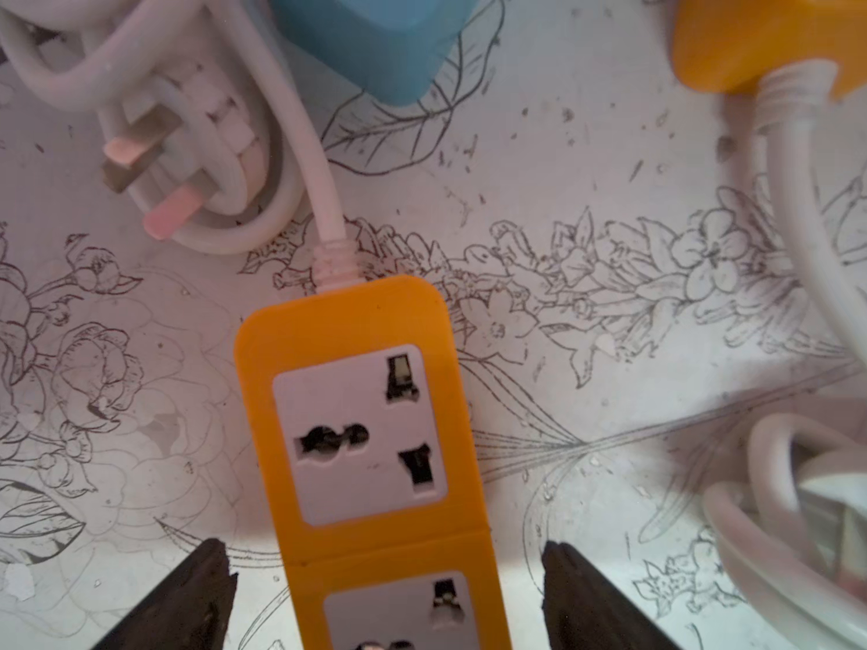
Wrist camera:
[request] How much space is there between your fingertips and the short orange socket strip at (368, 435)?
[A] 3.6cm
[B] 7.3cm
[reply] [A] 3.6cm
